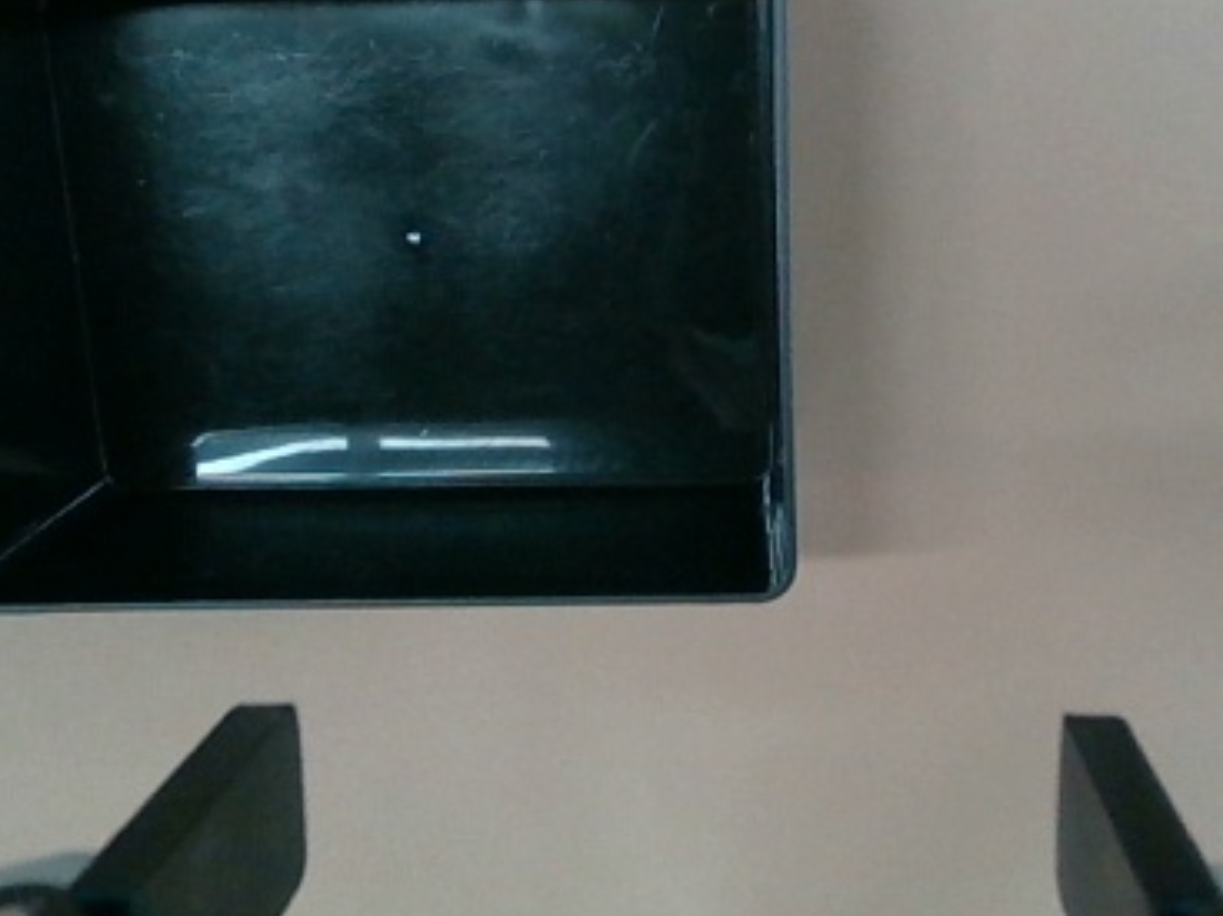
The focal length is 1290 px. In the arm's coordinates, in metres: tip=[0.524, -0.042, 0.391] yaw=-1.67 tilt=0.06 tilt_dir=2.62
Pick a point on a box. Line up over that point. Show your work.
Box: at (338, 271)
Where the gripper would land: (766, 261)
Gap right in the image ≈ -0.185 m
Gap up in the image ≈ -0.003 m
Image right, in the arm's axes = (cos(yaw), sin(yaw)) = (cos(-1.67), sin(-1.67)) = (-0.099, -0.995)
Image up, in the arm's axes = (-sin(yaw), cos(yaw)) = (0.995, -0.099)
Move = gap right × image right + gap up × image up = -0.185 × (-0.099, -0.995) + (-0.003) × (0.995, -0.099) = (0.015, 0.184) m
New position = tip + move = (0.524, -0.042) + (0.015, 0.184) = (0.539, 0.142) m
Distance to move = √(0.015² + 0.184²) = 0.185 m
Lined up already (within 0.02 m)? 0.185 ≥ 0.02, so no
